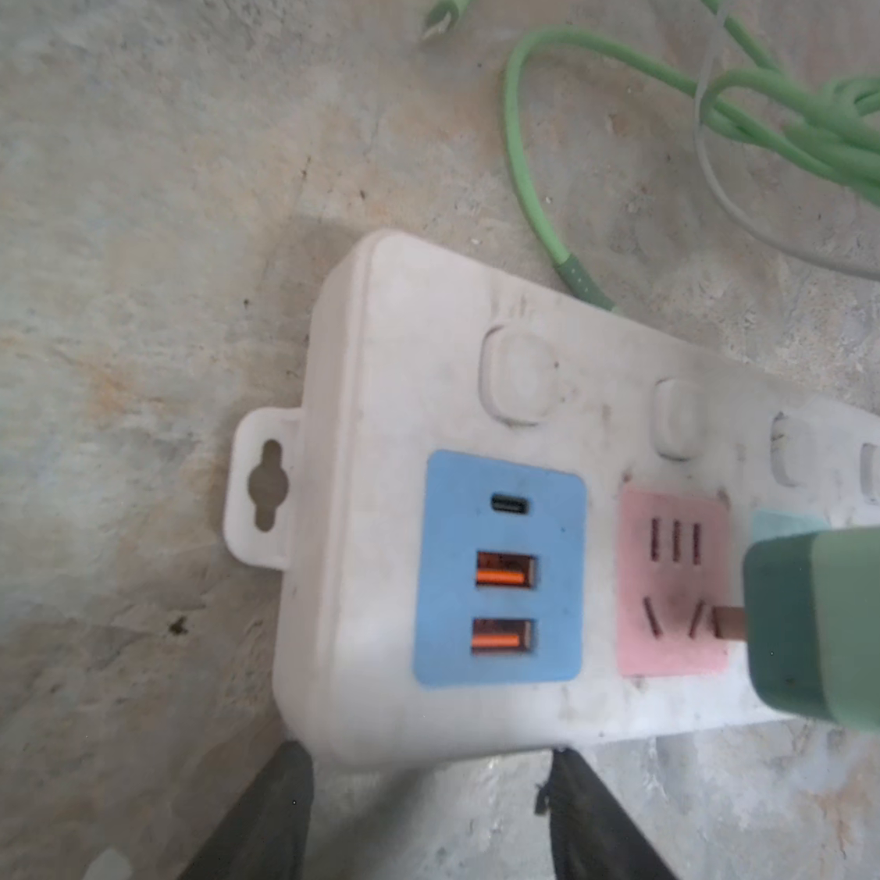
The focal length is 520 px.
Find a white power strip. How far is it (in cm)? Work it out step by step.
Pixel: (540, 470)
Opposite edges: (497, 753), (660, 333)
Size in the image = sqrt((660 - 497)**2 + (753 - 333)**2) = 451 px
Actual size ~ 8.2 cm
Depth = focal length * actual size / size in the image = 520 * 8.2 / 451 = 9.5 cm
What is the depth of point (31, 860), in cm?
7.9
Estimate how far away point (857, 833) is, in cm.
18.7
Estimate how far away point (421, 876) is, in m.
0.108
